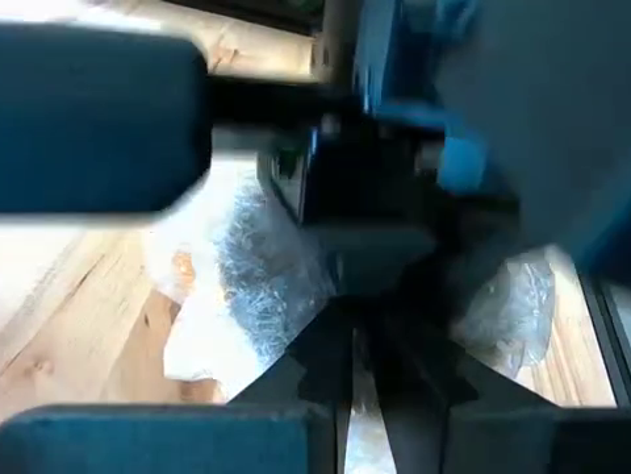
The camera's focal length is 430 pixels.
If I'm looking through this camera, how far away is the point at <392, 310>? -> 0.095 m.
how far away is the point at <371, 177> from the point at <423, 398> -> Roughly 0.049 m in a straight line.
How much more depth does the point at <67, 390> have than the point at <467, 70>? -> 0.110 m behind.
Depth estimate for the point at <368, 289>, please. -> 0.109 m or so.
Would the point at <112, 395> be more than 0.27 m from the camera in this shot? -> nope
